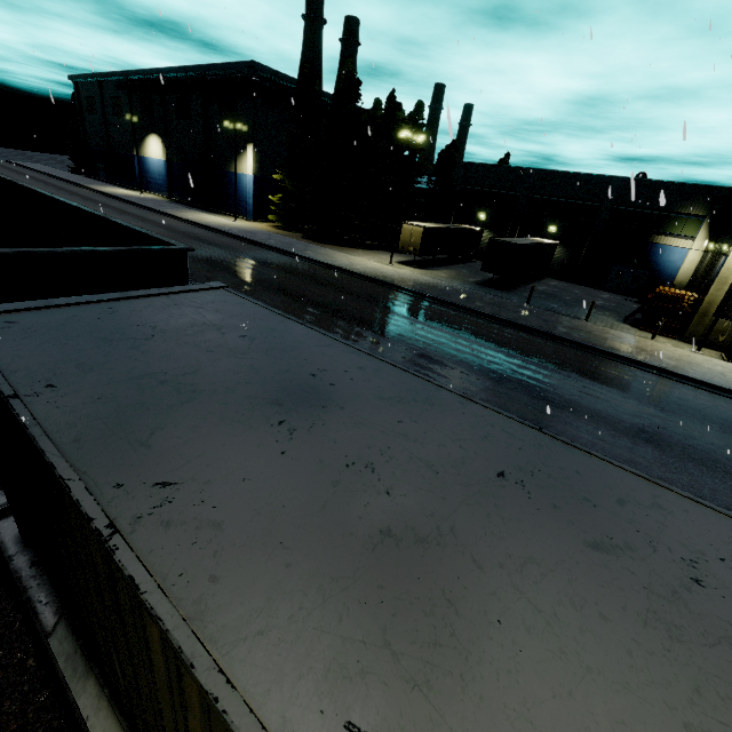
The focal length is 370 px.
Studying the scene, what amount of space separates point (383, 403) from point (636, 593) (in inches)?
66.9

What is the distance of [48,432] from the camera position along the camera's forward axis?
1948 mm

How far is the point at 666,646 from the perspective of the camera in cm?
141

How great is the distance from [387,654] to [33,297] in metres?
5.31

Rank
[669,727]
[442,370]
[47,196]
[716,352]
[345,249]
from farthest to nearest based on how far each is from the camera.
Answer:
[345,249] > [716,352] > [442,370] > [47,196] > [669,727]

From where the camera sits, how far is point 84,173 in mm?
74188

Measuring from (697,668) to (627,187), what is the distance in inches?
1718

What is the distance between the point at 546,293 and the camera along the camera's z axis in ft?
102

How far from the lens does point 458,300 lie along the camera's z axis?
23453 millimetres

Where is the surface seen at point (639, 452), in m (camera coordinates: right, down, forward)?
(8.06, 2.54, 10.77)

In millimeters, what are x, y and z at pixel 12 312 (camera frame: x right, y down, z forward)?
(-3070, -461, 3174)

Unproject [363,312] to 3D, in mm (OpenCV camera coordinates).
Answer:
(-149, -2768, 19047)

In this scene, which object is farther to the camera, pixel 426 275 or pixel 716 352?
pixel 426 275

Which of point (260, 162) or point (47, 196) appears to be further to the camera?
point (260, 162)

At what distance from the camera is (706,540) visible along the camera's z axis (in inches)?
76.6

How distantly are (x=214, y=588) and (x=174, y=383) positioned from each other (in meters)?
1.58

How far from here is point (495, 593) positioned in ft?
4.93

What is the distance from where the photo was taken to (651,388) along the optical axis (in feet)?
50.6

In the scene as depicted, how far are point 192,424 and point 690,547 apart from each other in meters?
2.78

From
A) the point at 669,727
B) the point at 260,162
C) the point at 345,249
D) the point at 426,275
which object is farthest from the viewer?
the point at 260,162

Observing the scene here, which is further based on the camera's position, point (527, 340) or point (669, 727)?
point (527, 340)

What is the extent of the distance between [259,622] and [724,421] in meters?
18.4

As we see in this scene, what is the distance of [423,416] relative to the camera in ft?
8.65
